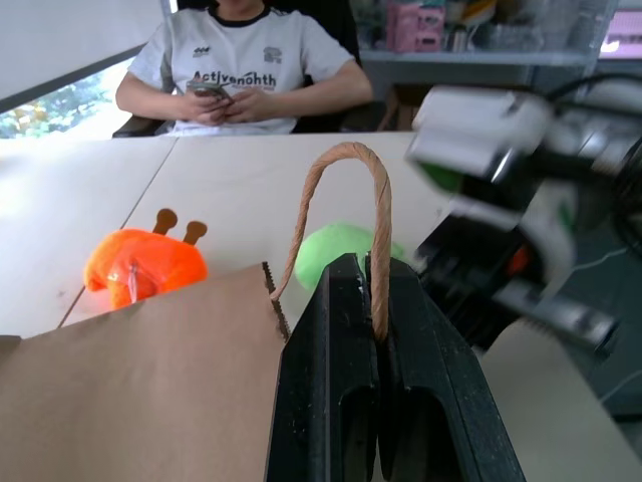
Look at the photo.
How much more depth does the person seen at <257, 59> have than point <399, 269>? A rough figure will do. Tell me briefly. Roughly 92 centimetres farther from the camera.
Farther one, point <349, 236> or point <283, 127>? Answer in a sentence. Point <283, 127> is the farther one.
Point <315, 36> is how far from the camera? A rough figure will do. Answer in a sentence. Point <315, 36> sits about 104 centimetres away.
